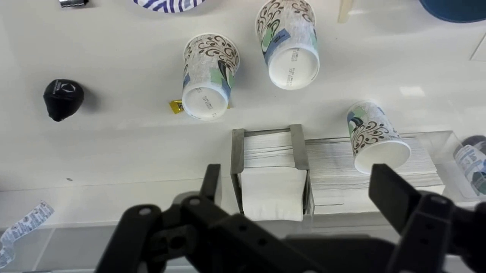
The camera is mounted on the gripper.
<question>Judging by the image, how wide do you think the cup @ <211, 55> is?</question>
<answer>Roughly 0.069 metres.</answer>
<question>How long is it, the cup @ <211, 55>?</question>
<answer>About 0.128 metres.</answer>
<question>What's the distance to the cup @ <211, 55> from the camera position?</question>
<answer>About 0.383 metres.</answer>
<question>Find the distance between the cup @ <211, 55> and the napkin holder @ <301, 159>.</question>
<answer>approx 0.239 metres</answer>
